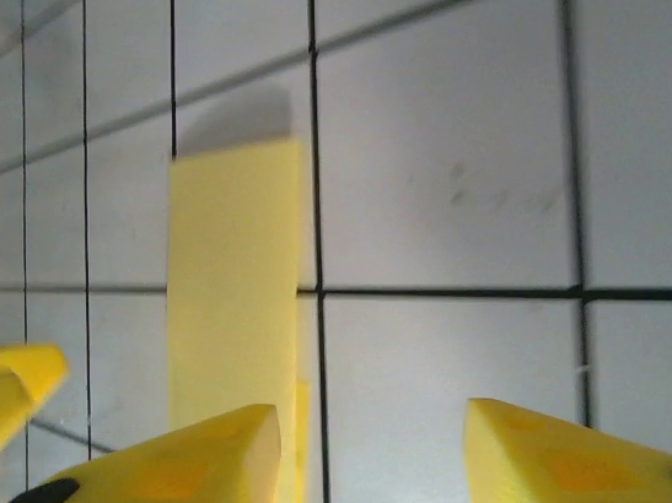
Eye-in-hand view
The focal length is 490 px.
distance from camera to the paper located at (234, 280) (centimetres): 23
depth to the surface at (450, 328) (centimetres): 16
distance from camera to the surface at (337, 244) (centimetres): 19
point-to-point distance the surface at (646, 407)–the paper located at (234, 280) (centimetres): 17
